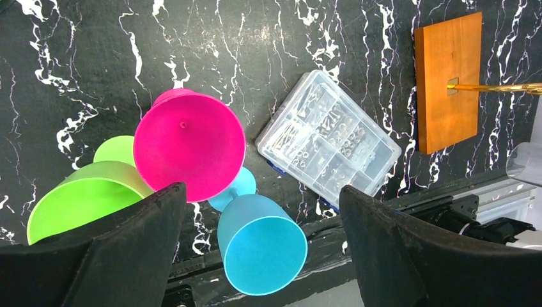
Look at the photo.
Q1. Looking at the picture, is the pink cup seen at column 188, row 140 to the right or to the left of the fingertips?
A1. left

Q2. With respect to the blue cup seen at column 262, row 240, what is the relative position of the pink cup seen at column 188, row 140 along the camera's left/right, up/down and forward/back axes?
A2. left by 7.7 centimetres, then up by 11.2 centimetres, then back by 2.2 centimetres

